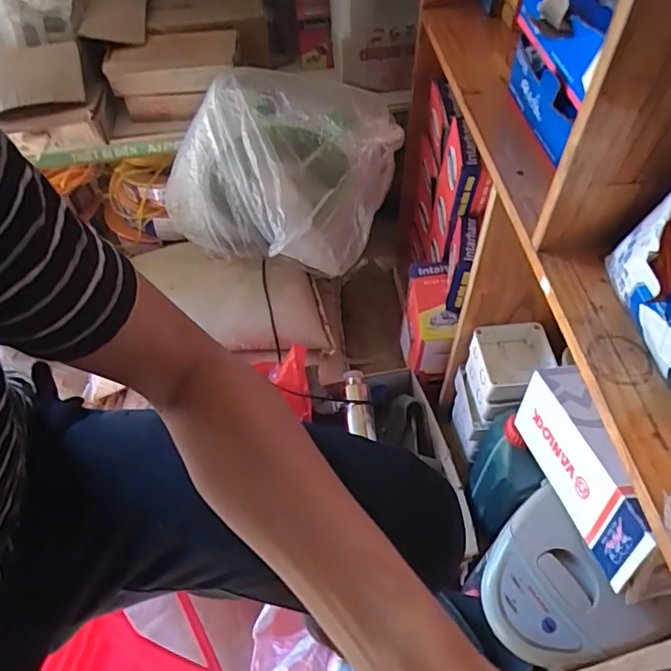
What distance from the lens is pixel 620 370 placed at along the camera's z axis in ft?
1.526

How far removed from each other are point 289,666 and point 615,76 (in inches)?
30.46

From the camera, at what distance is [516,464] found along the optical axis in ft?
2.430

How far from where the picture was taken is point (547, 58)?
1.951 ft

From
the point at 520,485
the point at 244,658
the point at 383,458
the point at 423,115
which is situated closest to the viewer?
the point at 383,458

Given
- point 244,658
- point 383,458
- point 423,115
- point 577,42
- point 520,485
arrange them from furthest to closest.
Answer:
1. point 423,115
2. point 244,658
3. point 520,485
4. point 577,42
5. point 383,458

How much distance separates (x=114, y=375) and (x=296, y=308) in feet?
2.730

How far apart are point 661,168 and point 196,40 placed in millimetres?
965

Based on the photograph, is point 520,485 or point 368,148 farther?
point 368,148

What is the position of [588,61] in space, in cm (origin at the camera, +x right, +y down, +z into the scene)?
(24.2, -26.2, 51.7)

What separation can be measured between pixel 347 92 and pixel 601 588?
2.782 ft

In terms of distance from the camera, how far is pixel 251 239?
3.844 ft

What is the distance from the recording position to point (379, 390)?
1098mm

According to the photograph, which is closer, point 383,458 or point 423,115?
point 383,458

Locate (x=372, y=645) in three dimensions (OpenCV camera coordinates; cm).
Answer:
(1.6, 13.3, 23.2)

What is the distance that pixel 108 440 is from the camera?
0.460m

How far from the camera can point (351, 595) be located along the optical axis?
9.63 inches

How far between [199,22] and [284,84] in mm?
380

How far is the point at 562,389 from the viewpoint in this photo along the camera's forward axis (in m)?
0.638

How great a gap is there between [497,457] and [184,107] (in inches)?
35.09

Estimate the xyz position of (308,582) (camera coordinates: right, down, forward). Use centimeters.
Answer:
(-1.3, 12.1, 26.6)

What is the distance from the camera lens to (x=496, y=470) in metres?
0.787

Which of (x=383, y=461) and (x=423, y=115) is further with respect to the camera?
(x=423, y=115)
